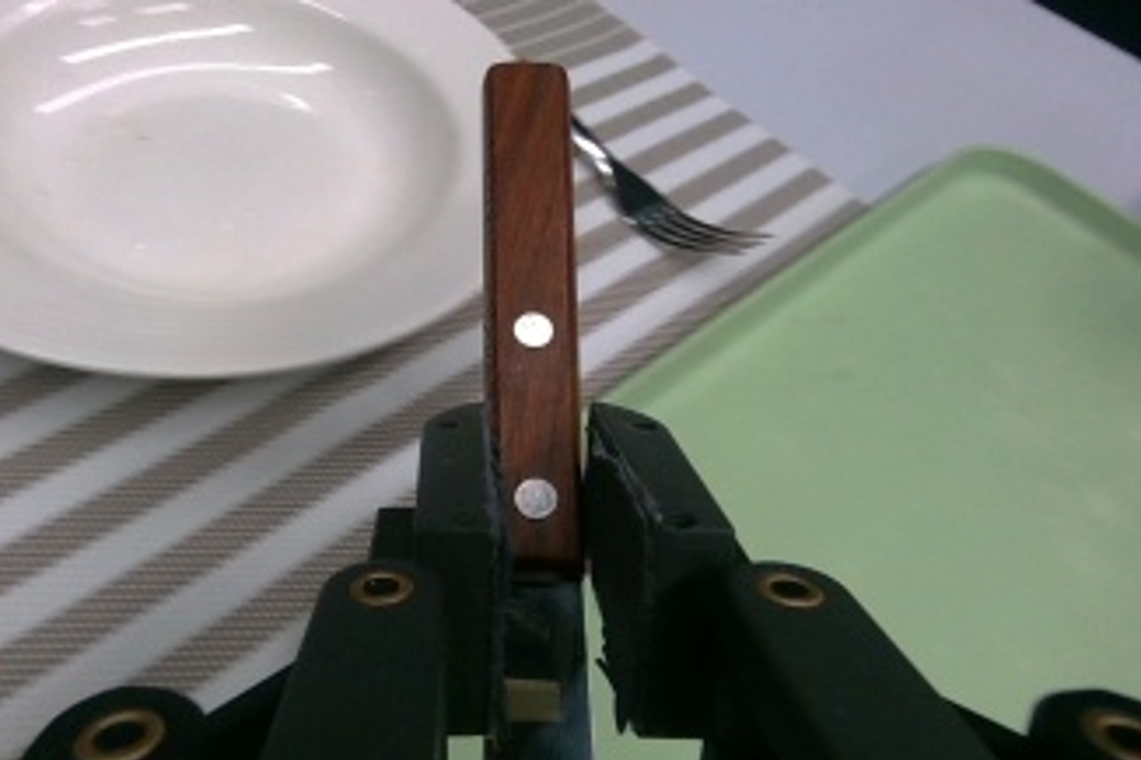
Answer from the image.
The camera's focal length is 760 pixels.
what is distance of the striped placemat at (33, 534) to the camera
Use centimeters. No need to be exact. Return JSON.

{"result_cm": 18}

Let me know the depth of the reddish wooden handle at (530, 365). Use centimeters. No need to be exact. Return JSON.

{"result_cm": 10}

Is the reddish wooden handle at (530, 365)'s width under 3 centimeters? Return JSON.

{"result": true}

